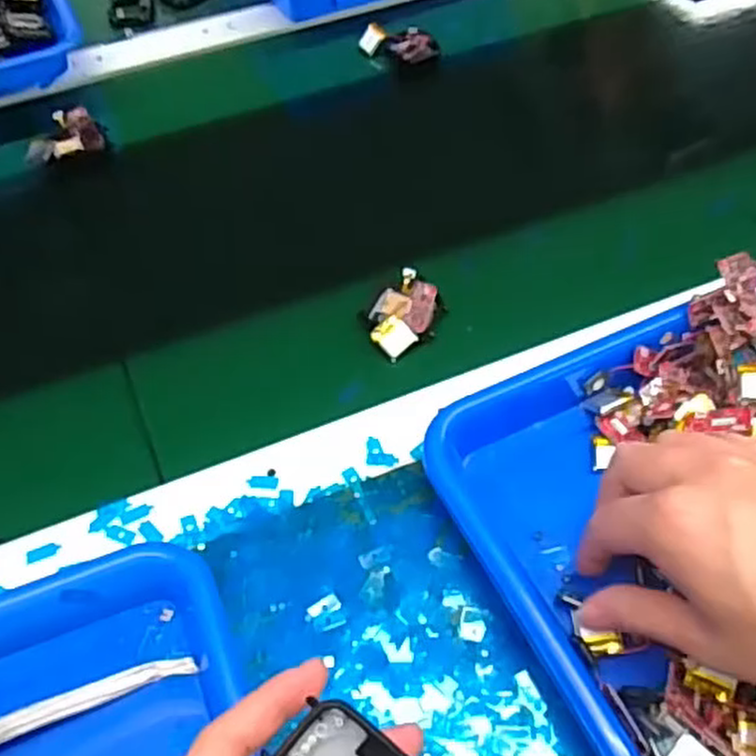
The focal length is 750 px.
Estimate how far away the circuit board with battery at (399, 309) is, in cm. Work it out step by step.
Endpoints: (436, 285), (375, 347)
Real size ≈ 5.1 cm
Size in pixels = √((436 - 375)² + (347 - 285)²) = 87 px
Depth = focal length × real size / size in pixels = 750 × 5.1 / 87 = 44.0 cm
